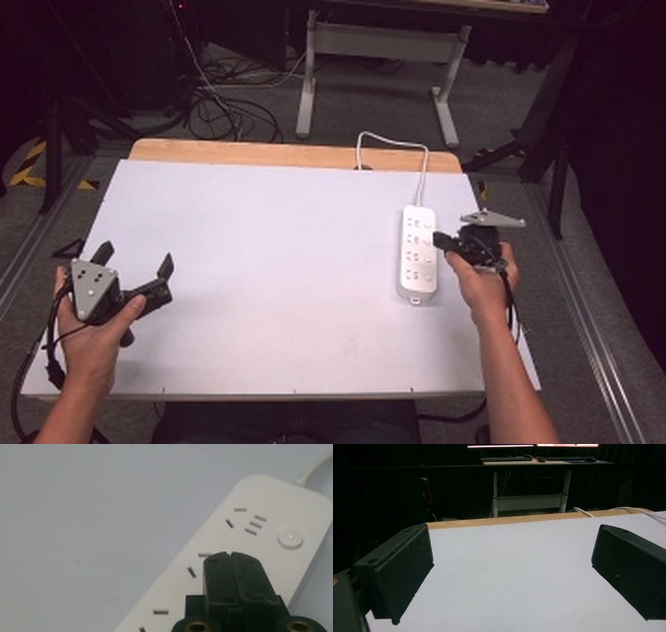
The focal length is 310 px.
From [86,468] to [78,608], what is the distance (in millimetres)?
148

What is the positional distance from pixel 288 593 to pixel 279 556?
0.079 feet

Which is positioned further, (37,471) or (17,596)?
(37,471)

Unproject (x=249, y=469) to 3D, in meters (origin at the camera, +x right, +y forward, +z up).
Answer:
(0.074, 0.269, 0.060)

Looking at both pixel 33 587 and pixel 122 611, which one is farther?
pixel 33 587

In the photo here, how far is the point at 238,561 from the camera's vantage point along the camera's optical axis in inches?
3.80

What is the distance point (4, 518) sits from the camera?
0.26 metres

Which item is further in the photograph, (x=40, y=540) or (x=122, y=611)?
(x=40, y=540)

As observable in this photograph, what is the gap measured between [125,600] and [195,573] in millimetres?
55

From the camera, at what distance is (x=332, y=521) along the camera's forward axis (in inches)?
7.08

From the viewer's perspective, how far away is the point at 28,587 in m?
0.21

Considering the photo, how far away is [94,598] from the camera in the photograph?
20.2 centimetres

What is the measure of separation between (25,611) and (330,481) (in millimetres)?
248

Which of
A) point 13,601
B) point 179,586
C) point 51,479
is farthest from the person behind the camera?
point 51,479

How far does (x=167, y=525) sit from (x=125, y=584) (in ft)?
0.19

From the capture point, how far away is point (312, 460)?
0.27 m

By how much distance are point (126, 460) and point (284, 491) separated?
0.16 m

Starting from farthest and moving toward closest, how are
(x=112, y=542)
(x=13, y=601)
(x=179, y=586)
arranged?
(x=112, y=542) → (x=13, y=601) → (x=179, y=586)

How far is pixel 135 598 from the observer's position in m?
0.20

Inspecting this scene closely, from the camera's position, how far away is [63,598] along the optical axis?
20.5 centimetres

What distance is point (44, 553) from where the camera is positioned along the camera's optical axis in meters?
0.23

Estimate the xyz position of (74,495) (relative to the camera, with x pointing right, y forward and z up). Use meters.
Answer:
(-0.077, 0.273, 0.036)

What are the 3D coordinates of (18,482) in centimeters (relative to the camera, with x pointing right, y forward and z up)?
(-13.2, 29.4, 4.9)
